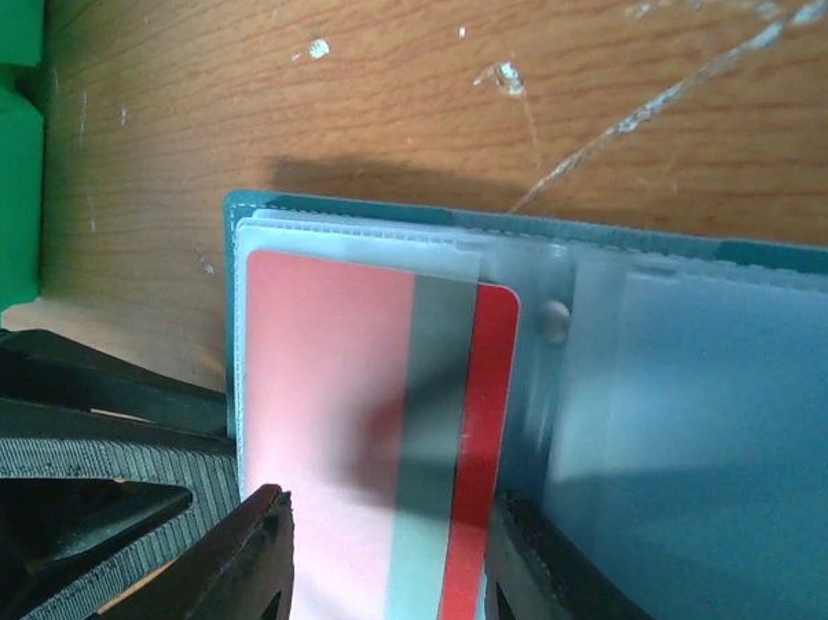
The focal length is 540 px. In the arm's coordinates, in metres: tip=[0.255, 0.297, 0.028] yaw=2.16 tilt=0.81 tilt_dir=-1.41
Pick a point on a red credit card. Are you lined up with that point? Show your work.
Red credit card: at (348, 386)
Going straight down, the gripper lands at: (400, 507)
Error right in the image: about -0.010 m
Error up in the image: about 0.021 m
Image right, in the arm's axes = (cos(yaw), sin(yaw)) = (cos(2.16), sin(2.16)) = (-0.556, 0.831)
Image up, in the arm's axes = (-sin(yaw), cos(yaw)) = (-0.831, -0.556)
Move = error right * image right + error up * image up = -0.010 * (-0.556, 0.831) + 0.021 * (-0.831, -0.556) = (-0.012, -0.020) m
Target = tip + move = (0.255, 0.297) + (-0.012, -0.020) = (0.243, 0.277) m
Length of the move = sqrt((-0.012)^2 + (-0.020)^2) = 0.023 m
Lined up (within 0.02 m)? 0.023 >= 0.02, so no
